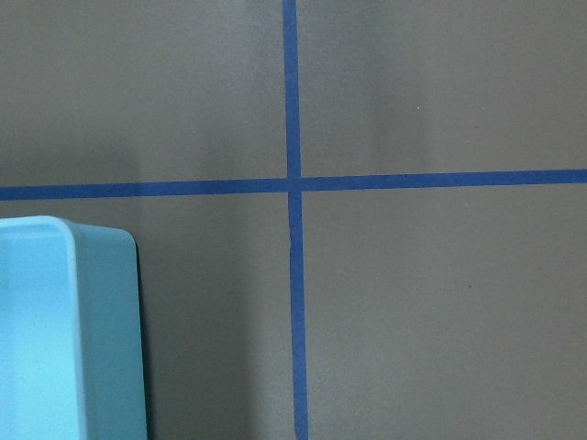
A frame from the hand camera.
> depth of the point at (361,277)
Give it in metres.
0.31 m
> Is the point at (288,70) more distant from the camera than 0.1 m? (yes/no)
yes
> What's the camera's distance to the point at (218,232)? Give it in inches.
12 in
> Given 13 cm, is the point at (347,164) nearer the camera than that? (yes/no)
no
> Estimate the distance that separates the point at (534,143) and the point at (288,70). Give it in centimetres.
19 cm
